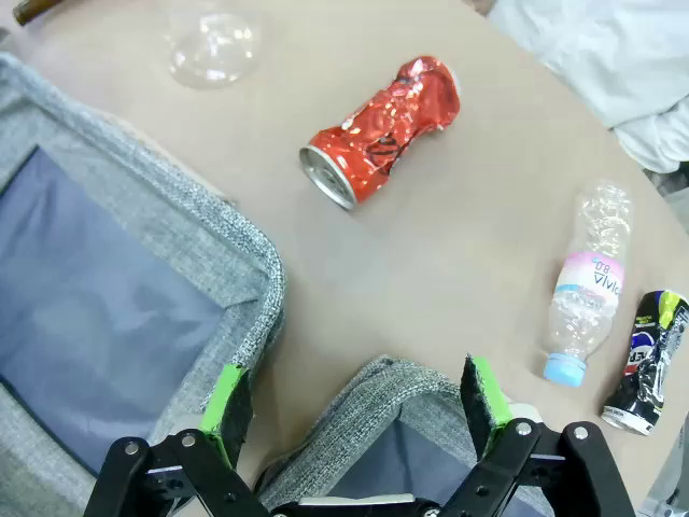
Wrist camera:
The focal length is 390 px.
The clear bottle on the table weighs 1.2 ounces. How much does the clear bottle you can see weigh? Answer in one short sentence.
The clear bottle weighs 1.2 ounces.

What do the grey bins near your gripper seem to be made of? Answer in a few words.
Woven fabric

depth of the crushed red can at (380, 144)
0.237 m

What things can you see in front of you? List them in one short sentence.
I see a crushed red can, a crushed black can, a clear bottle, two grey bins and a clear rounded object on a table.

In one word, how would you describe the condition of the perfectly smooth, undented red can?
Crushed

